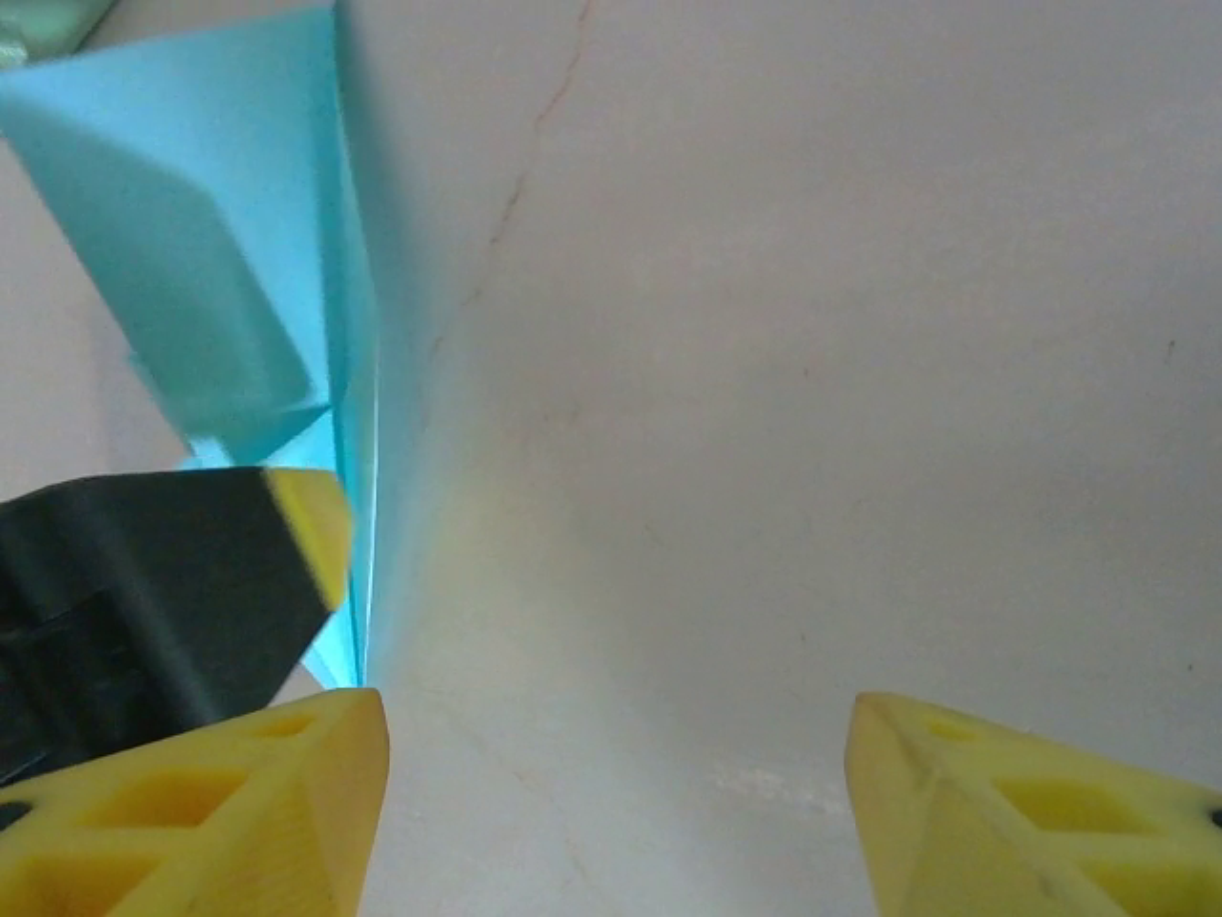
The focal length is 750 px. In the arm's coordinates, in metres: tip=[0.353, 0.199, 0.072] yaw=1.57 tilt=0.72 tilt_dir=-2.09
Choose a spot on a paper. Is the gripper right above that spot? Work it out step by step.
Paper: pixel (193, 230)
Where the gripper would land: (808, 605)
Gap right in the picture ≈ -0.148 m
Gap up in the picture ≈ 0.078 m
Picture right, in the arm's axes = (cos(yaw), sin(yaw)) = (cos(1.57), sin(1.57)) = (0.001, 1.000)
Picture up, in the arm's axes = (-sin(yaw), cos(yaw)) = (-1.000, 0.001)
Move = gap right × picture right + gap up × picture up = -0.148 × (0.001, 1.000) + 0.078 × (-1.000, 0.001) = (-0.078, -0.148) m
Goal = tip + move = (0.353, 0.199) + (-0.078, -0.148) = (0.275, 0.051) m
Length of the move = √((-0.078)² + (-0.148)²) = 0.167 m
Lined up (within 0.02 m)? 0.167 ≥ 0.02, so no
